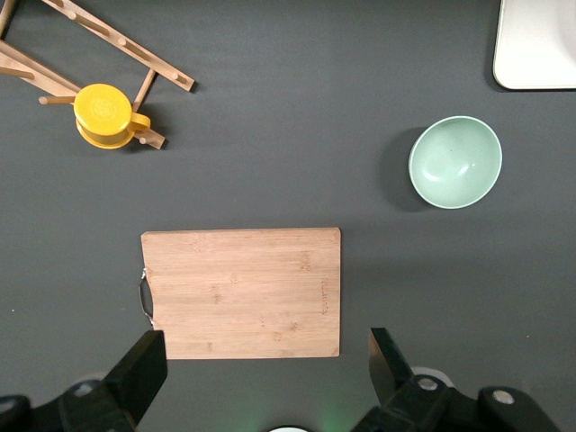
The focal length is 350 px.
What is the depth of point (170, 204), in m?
0.573
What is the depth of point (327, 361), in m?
0.637
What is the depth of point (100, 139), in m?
0.468
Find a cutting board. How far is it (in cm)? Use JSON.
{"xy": [238, 292], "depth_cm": 59.4}
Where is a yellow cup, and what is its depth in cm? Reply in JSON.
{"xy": [106, 121], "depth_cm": 44.2}
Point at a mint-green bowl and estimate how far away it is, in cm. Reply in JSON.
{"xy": [454, 162], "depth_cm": 54.2}
